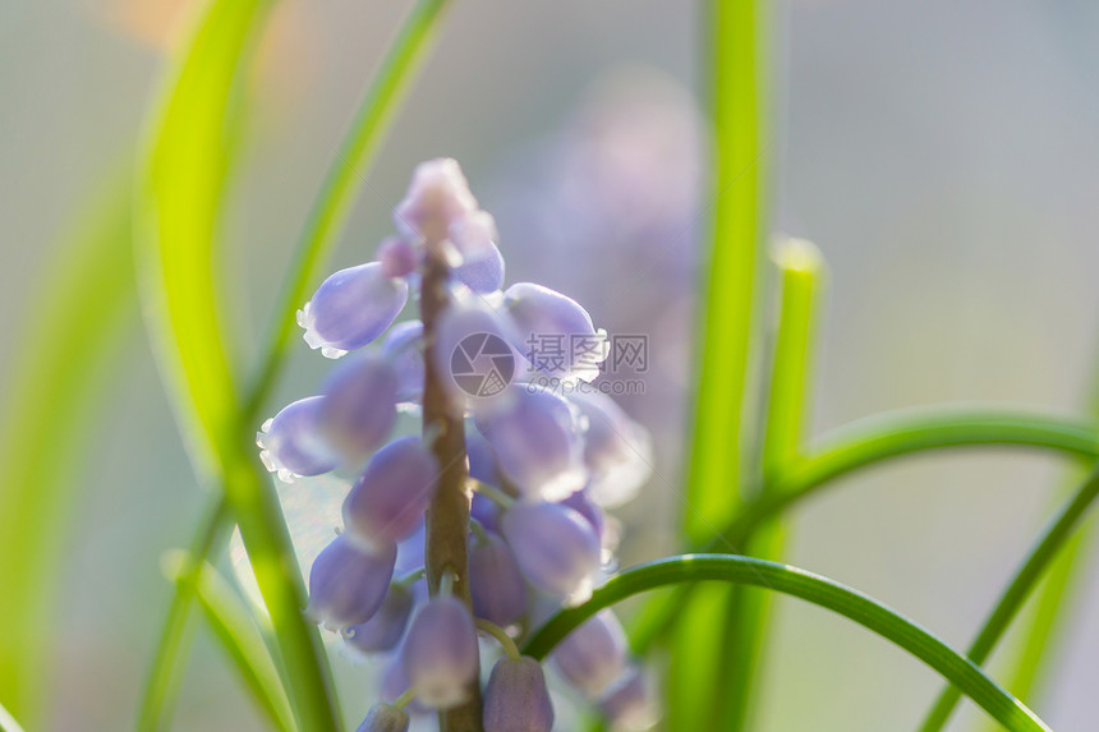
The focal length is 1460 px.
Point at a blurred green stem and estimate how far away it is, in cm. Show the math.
Pixel: (775, 461)
Edges: (736, 726), (805, 243)
Span in pixels = sqrt((805 - 736)^2 + (726 - 243)^2) = 488 px
Physical span: about 2.8 cm
Depth = focal length * physical span / span in pixels = 1460 * 2.8 / 488 = 8.4 cm
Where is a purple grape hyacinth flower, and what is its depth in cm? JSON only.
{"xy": [612, 449], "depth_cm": 7.0}
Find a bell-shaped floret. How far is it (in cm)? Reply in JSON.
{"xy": [441, 652], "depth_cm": 6.2}
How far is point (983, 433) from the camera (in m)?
0.076
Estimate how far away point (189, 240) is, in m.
0.077
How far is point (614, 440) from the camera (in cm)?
7.0
